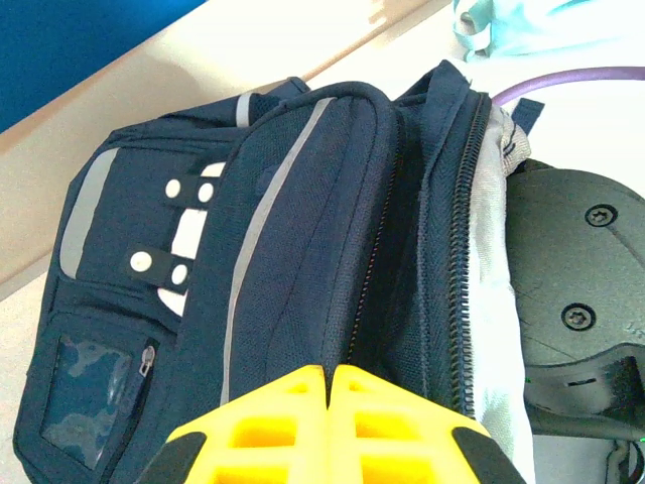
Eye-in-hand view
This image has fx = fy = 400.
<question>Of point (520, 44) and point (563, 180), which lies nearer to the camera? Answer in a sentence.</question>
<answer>Weighing point (520, 44) against point (563, 180) for camera distance, the nearer is point (563, 180).</answer>
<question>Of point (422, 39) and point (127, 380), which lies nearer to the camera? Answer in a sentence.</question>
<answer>Weighing point (422, 39) against point (127, 380) for camera distance, the nearer is point (127, 380).</answer>
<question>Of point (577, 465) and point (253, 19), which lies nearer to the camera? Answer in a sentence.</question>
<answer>Weighing point (577, 465) against point (253, 19) for camera distance, the nearer is point (577, 465).</answer>
